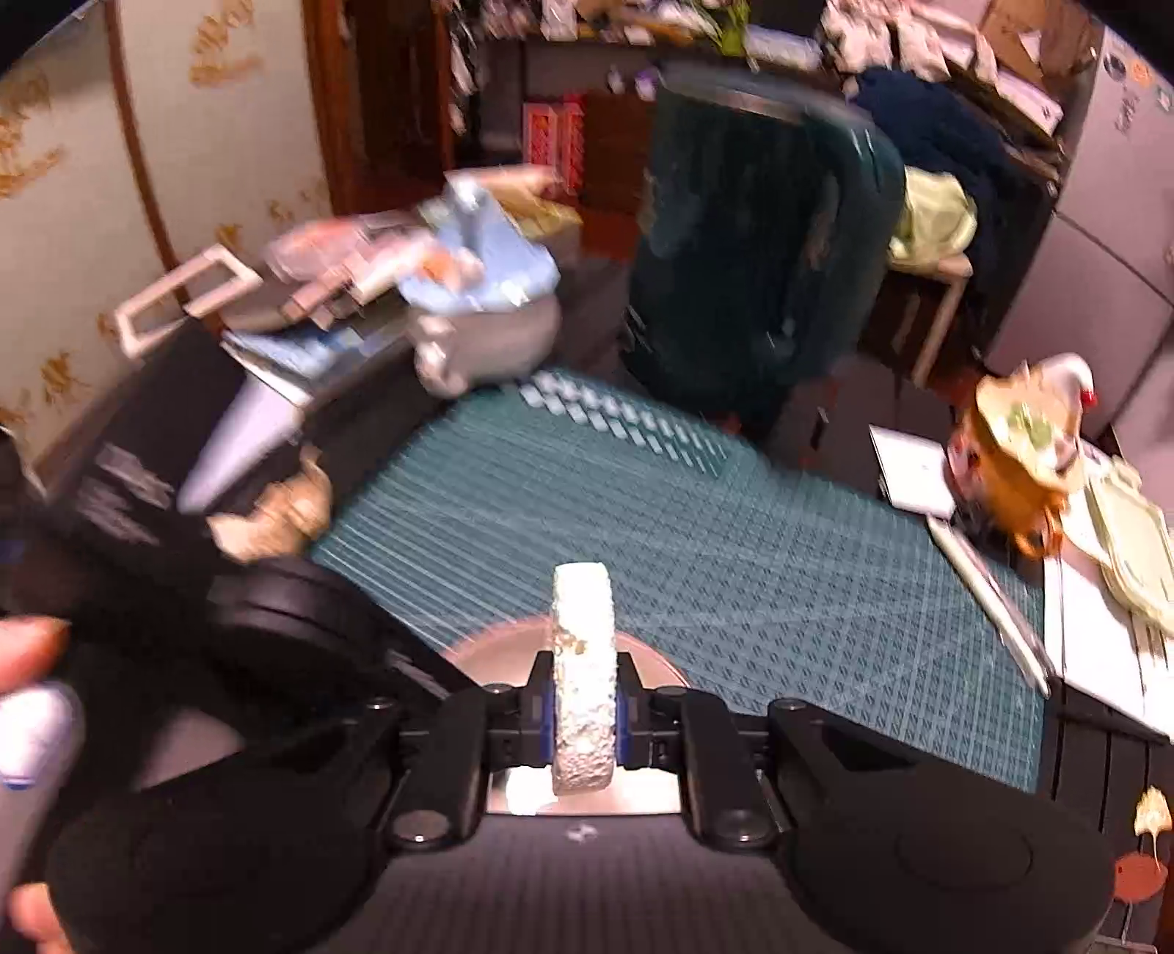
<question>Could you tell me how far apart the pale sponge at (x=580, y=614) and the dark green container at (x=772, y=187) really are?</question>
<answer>~268 millimetres</answer>
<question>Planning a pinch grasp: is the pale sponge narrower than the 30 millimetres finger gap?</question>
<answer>yes</answer>
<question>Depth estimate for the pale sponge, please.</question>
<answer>~116 millimetres</answer>
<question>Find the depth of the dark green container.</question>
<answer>~244 millimetres</answer>
